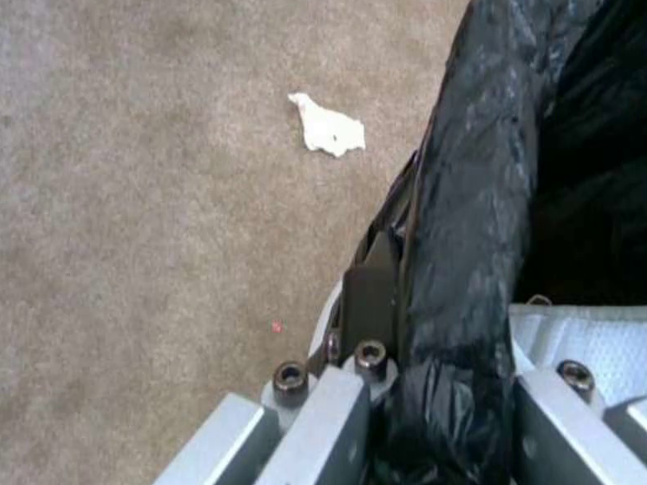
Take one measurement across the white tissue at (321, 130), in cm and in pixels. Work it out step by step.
Actual size ≈ 6.7 cm
Edges: (311, 150), (332, 110)
Size in the image = √((332 − 311)² + (150 − 110)²) = 45 px
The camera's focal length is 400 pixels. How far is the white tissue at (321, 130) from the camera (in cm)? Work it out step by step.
Distance from the camera = focal length × actual size / size in the image = 400 × 6.7 / 45 = 59.6 cm
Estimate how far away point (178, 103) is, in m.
0.564
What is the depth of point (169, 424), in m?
0.427
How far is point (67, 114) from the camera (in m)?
0.506
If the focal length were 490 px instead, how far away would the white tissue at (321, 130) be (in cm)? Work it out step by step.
Distance from the camera = focal length × actual size / size in the image = 490 × 6.7 / 45 = 73.0 cm
